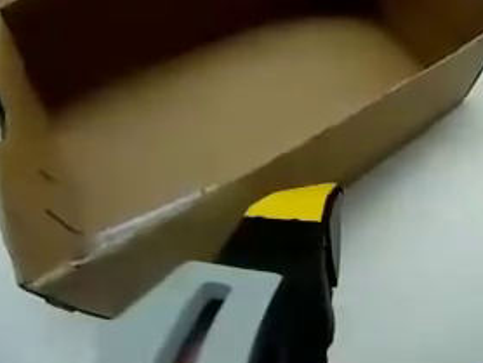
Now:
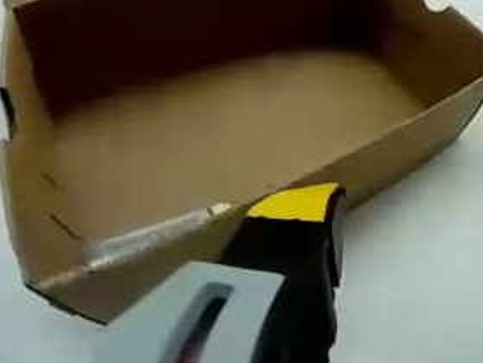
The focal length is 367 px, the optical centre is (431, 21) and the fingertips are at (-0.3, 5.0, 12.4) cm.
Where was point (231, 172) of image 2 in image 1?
[226, 147]
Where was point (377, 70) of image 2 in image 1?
[374, 33]
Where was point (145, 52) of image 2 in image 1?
[137, 35]
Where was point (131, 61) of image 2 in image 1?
[124, 46]
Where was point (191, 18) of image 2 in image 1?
out of view
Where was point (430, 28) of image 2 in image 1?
out of view
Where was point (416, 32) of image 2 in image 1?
out of view
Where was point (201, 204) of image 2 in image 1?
[197, 186]
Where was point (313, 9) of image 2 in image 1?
out of view
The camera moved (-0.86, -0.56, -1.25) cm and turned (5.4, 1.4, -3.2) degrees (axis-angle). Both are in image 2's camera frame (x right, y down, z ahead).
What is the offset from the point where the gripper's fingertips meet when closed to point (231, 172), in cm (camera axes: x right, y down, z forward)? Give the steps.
Same point in image 1: (226, 147)
Lens distortion: noticeable, but triangulation still works here
With the camera's turn undone = (226, 147) rotated by (-5.4, -1.4, 3.2) degrees = (198, 177)
Parallax in x = 198 − 231 = -33 px
Pixels from centre = 198 − 431 = -233 px
Depth = (focal length × move right − pixels from centre × move ahead) ÷ parallax = (367 × (-0.86) − (-233) × (-1.25)) ÷ (-33) = (-315.62 − 291.25) ÷ (-33) = -606.87 ÷ (-33) = 18.4 cm
Right of the camera ≈ -12.0 cm
Down from the camera ≈ 9.1 cm
From the fingertips = (right, down, depth) − fingertips = (-12.0, 9.1, 18.4) − (-0.3, 5.0, 12.4) = (-11.7, 4.1, 6.0) cm
If I closed now, would that point be between the fingertips? no
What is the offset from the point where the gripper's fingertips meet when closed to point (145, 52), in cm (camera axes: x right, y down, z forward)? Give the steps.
Same point in image 1: (137, 35)
Lens distortion: too large to triangulate
Estimated depth ≈ 19.0 cm
Right of the camera ≈ -19.2 cm
Down from the camera ≈ 2.1 cm
From the fingertips = (right, down, depth) − fingertips = (-19.2, 2.1, 19.0) − (-0.3, 5.0, 12.4) = (-18.9, -2.9, 6.6) cm
If I closed now, would that point be between the fingertips? no
